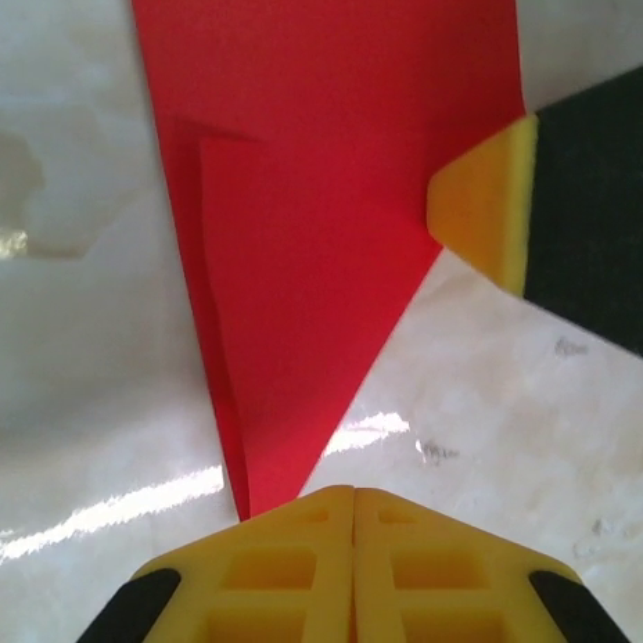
<question>From the jaws, how far left or right is the paper at 319,186? [m]</question>
<answer>0.009m to the left</answer>
<question>up or down in the picture so the gripper points at the paper at 319,186</question>
<answer>Up</answer>
<question>With 0.04m more along my pointing direction, would I still be short of the paper at 319,186? Yes or no?</question>
<answer>Yes</answer>
